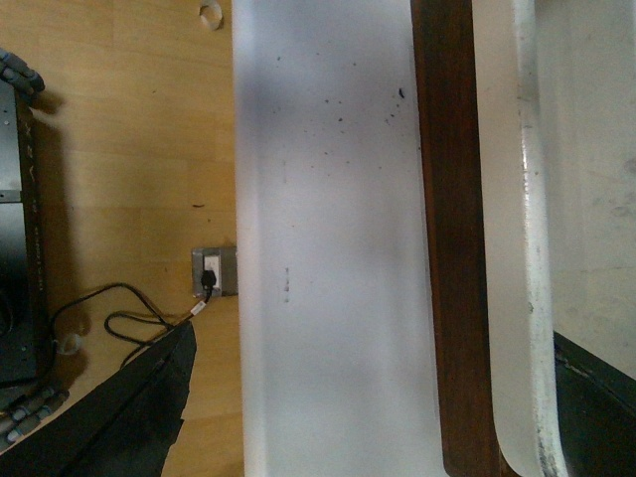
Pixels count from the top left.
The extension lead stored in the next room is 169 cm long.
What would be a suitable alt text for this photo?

A marked white surface and a dark brown strip beside a light wooden floor, with black gripper parts at the edges.

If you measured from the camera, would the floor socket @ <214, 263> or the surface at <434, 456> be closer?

the surface at <434, 456>

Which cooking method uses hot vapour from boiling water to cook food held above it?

Steaming

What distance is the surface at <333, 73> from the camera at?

~262mm

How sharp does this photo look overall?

It looks slightly soft and grainy, without crisp fine detail.

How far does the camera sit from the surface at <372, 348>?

~258mm

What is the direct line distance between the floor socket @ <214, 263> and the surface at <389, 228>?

~752mm

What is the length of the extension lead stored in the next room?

169 cm

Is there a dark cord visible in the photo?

Yes, there is.

